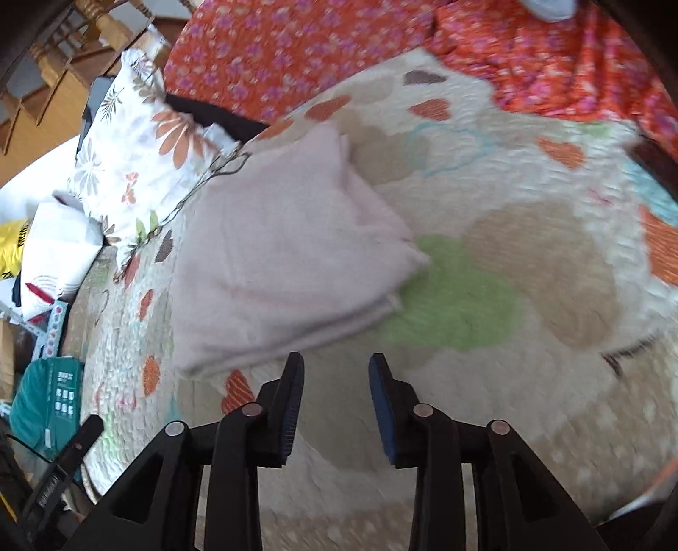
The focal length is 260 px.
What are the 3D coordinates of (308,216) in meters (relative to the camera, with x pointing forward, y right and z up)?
(0.187, -0.020, 0.056)

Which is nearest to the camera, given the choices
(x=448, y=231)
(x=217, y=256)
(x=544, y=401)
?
(x=544, y=401)

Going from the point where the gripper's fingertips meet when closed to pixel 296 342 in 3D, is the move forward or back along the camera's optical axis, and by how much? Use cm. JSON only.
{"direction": "forward", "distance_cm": 4.7}

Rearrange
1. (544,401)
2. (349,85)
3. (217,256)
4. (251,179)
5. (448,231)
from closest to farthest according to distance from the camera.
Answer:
(544,401) < (448,231) < (217,256) < (251,179) < (349,85)

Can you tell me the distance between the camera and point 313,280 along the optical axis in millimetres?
169

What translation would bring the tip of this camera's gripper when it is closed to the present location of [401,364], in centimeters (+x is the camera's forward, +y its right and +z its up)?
(1.8, 3.9, -0.7)

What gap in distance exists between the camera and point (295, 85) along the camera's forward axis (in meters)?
0.41

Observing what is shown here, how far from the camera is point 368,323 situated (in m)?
0.16

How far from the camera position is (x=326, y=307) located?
15.8cm

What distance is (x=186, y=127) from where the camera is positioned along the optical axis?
0.38 meters

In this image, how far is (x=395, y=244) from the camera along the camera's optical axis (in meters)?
0.14

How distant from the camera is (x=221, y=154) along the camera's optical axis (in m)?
0.44

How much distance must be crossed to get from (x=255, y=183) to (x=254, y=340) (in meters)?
0.17

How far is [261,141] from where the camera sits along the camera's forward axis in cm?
40.0

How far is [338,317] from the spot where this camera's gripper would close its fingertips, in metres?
0.04

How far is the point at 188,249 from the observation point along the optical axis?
0.799 feet

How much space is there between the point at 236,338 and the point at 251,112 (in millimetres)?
512

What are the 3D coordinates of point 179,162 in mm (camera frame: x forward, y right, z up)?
(402, -309, 257)

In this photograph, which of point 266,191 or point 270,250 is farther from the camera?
point 266,191

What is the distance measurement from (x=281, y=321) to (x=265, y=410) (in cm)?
9.1

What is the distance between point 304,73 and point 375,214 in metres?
0.46

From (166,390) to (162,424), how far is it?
43 millimetres

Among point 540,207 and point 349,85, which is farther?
point 349,85

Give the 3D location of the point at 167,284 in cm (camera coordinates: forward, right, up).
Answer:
(35.1, -26.5, 1.2)

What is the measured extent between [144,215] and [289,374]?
56.6 centimetres

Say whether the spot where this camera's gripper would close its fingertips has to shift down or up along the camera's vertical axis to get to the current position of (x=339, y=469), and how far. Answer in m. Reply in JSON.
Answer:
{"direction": "down", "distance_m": 0.072}
